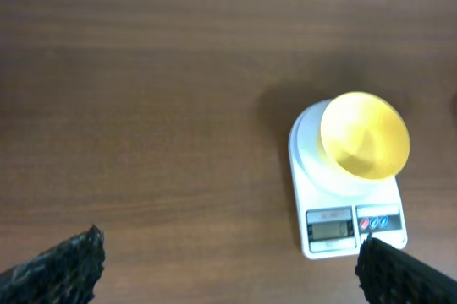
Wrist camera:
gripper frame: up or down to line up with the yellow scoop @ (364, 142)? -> Down
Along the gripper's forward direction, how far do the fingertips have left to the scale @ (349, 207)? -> 237 millimetres
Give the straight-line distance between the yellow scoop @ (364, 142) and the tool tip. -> 353 millimetres
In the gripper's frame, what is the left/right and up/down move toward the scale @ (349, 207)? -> Right by 157 millimetres / down by 163 millimetres
